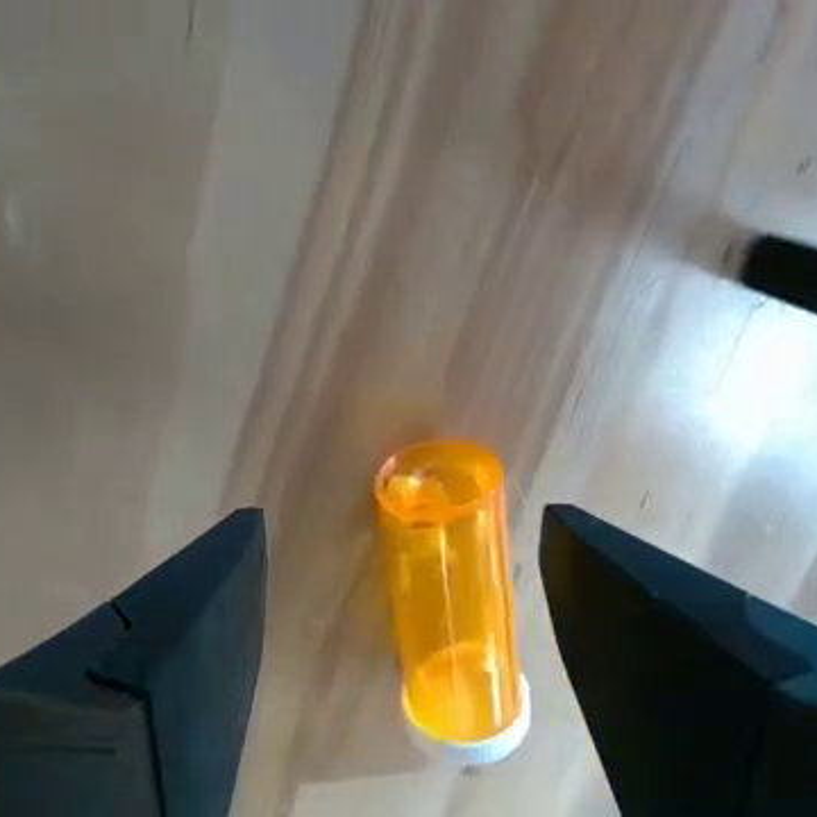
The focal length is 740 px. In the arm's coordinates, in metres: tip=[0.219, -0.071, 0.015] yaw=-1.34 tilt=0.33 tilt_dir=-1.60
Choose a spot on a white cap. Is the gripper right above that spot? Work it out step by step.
White cap: at (470, 752)
Spot straight below the gripper: (353, 442)
Gap right in the picture ≈ 0.018 m
Gap up in the picture ≈ -0.063 m
Picture right, in the arm's axes = (cos(yaw), sin(yaw)) = (cos(-1.34), sin(-1.34)) = (0.229, -0.973)
Picture up, in the arm's axes = (-sin(yaw), cos(yaw)) = (0.973, 0.229)
Move = gap right × picture right + gap up × picture up = 0.018 × (0.229, -0.973) + (-0.063) × (0.973, 0.229) = (-0.057, -0.032) m
New position = tip + move = (0.219, -0.071) + (-0.057, -0.032) = (0.162, -0.103) m
Length of the move = √((-0.057)² + (-0.032)²) = 0.065 m
Lined up (within 0.02 m)? 0.065 ≥ 0.02, so no
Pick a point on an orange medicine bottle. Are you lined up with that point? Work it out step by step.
Orange medicine bottle: at (439, 479)
Spot straight below the gripper: (353, 442)
Gap right in the picture ≈ 0.015 m
Gap up in the picture ≈ -0.008 m
Picture right, in the arm's axes = (cos(yaw), sin(yaw)) = (cos(-1.34), sin(-1.34)) = (0.229, -0.973)
Picture up, in the arm's axes = (-sin(yaw), cos(yaw)) = (0.973, 0.229)
Move = gap right × picture right + gap up × picture up = 0.015 × (0.229, -0.973) + (-0.008) × (0.973, 0.229) = (-0.004, -0.016) m
New position = tip + move = (0.219, -0.071) + (-0.004, -0.016) = (0.215, -0.087) m
Length of the move = √((-0.004)² + (-0.016)²) = 0.016 m
Lined up (within 0.02 m)? 0.016 < 0.02, so yes
